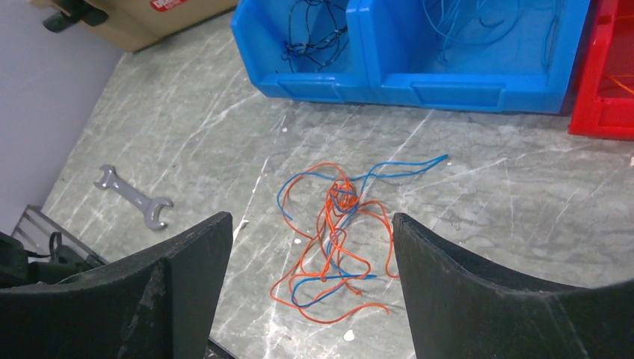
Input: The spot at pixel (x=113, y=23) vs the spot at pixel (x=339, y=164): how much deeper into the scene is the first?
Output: 0.213 meters
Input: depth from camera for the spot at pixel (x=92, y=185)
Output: 0.578 meters
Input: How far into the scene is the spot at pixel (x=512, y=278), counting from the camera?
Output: 0.072 meters
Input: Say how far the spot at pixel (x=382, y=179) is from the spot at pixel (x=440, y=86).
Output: 0.104 meters
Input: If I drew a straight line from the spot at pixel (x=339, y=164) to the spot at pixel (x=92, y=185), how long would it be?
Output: 0.487 meters
